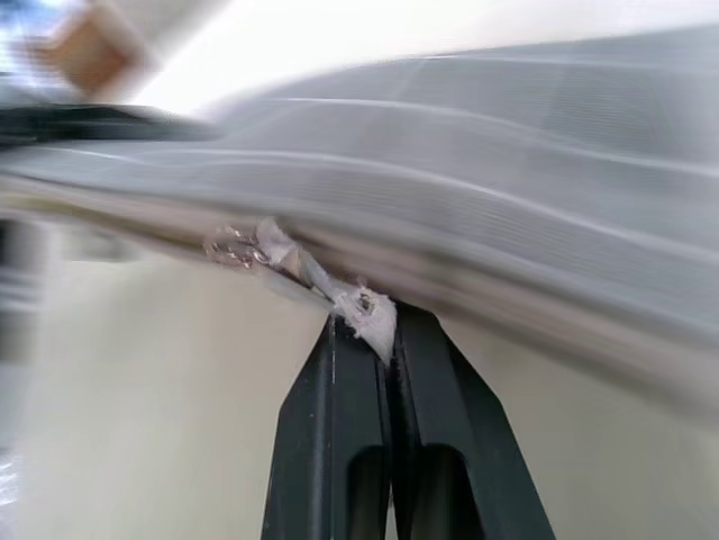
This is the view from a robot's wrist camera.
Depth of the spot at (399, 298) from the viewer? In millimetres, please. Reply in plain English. About 78 mm from the camera.
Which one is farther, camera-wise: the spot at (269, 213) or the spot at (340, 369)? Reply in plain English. The spot at (269, 213), I'd say.
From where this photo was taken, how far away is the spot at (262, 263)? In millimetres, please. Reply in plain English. The spot at (262, 263) sits about 82 mm away.
